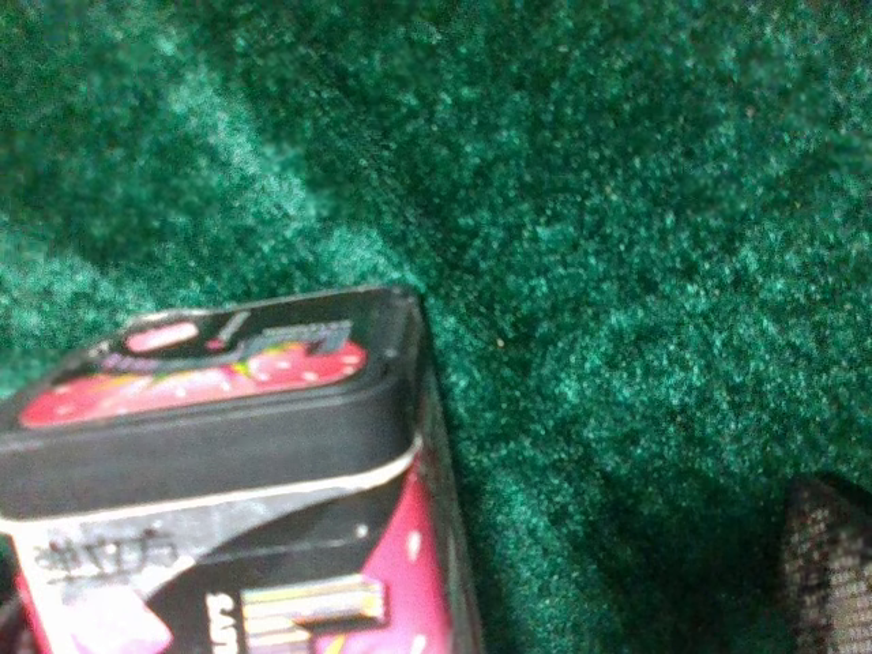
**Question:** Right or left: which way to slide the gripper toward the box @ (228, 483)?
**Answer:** Left.

